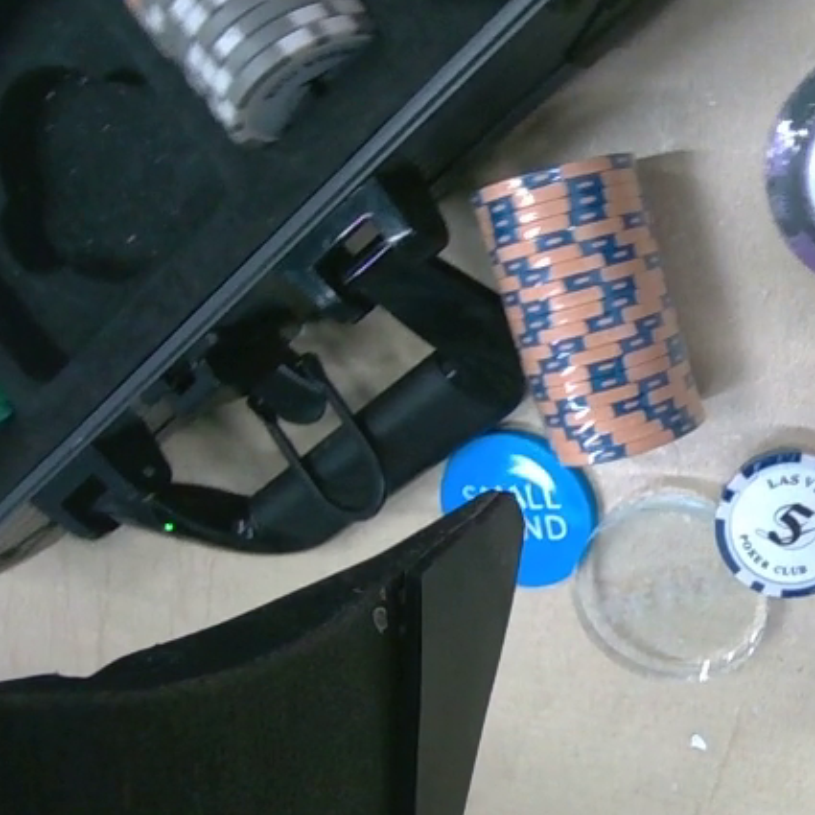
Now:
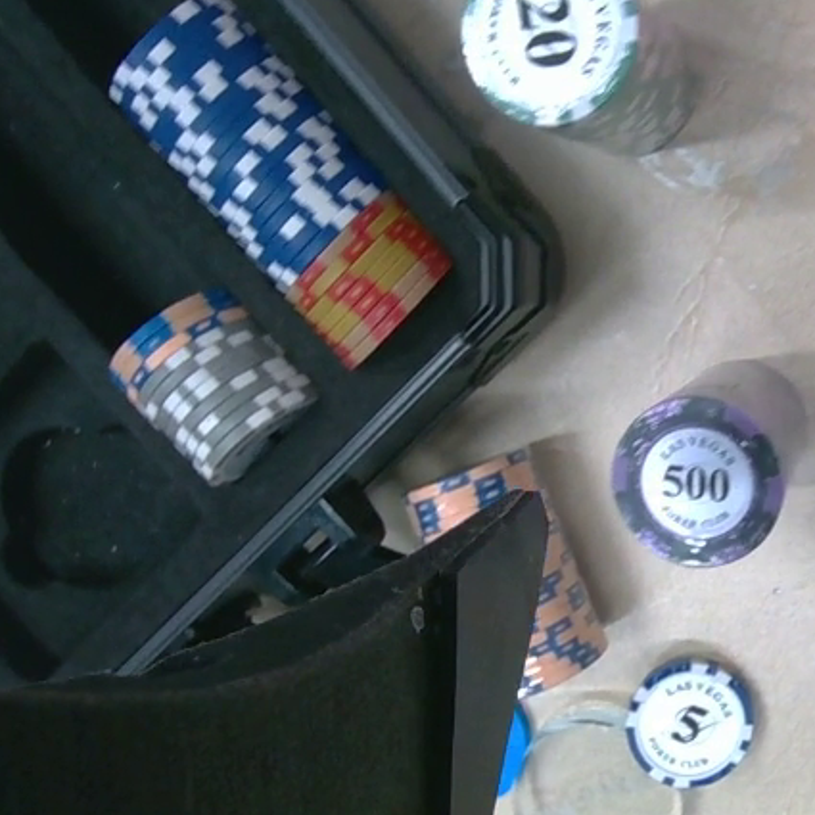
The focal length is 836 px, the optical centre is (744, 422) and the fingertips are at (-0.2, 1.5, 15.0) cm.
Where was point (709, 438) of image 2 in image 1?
out of view
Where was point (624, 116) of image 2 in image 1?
out of view
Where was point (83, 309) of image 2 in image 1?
out of view
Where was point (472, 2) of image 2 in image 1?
out of view
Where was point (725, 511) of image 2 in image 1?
out of view
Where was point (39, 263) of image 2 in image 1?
out of view
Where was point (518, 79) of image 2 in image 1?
out of view
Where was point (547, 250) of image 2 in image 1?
out of view
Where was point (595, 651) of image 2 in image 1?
[691, 421]
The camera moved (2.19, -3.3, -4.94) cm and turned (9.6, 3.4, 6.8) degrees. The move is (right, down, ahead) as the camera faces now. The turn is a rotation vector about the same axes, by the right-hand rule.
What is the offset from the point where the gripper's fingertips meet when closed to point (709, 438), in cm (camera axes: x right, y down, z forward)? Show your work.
Same point in image 1: out of view, so can't triangulate
Estimated depth ~ 18.7 cm
Right of the camera = (x - centre x) * depth / focal length = (709 - 744) * 18.7 / 836 = -0.8 cm
Down from the camera = (y - centre y) * depth / focal length = (438 - 422) * 18.7 / 836 = 0.4 cm
From the fingertips = (right, down, depth) - fingertips = (-0.8, 0.4, 18.7) - (-0.2, 1.5, 15.0) = (-0.6, -1.1, 3.7) cm
Would closing now pinch that exact spot? no
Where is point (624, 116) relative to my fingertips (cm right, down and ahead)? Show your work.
Same point in image 1: out of view, so can't triangulate
Estimated depth ~ 19.3 cm
Right of the camera = (x - centre x) * depth / focal length = (624 - 744) * 19.3 / 836 = -2.8 cm
Down from the camera = (y - centre y) * depth / focal length = (116 - 422) * 19.3 / 836 = -7.1 cm
From the fingertips = (right, down, depth) - fingertips = (-2.8, -7.1, 19.3) - (-0.2, 1.5, 15.0) = (-2.6, -8.6, 4.3) cm
Would closing now pinch that exact spot? no
